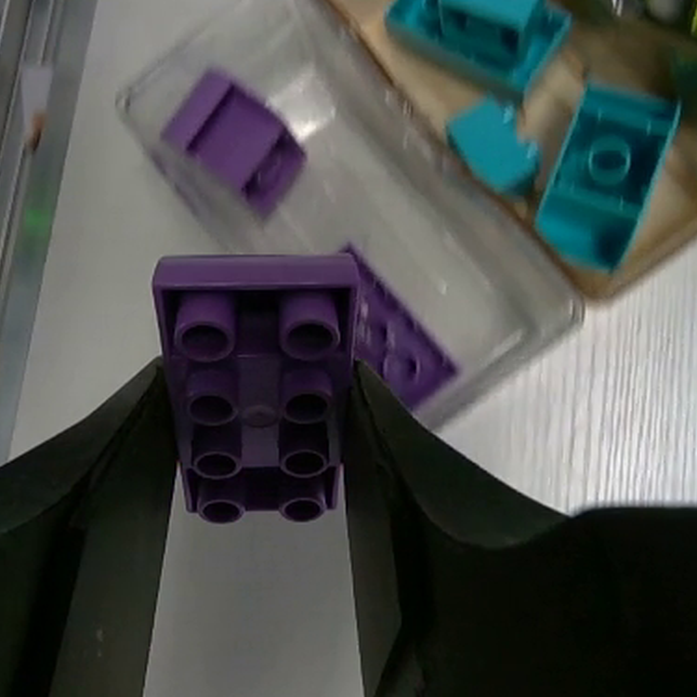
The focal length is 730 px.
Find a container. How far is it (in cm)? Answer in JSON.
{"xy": [374, 192], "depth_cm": 30.0}
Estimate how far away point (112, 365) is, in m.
0.316
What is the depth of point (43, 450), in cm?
9.6
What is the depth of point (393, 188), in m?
0.299
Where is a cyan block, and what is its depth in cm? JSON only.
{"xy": [621, 131], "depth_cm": 24.1}
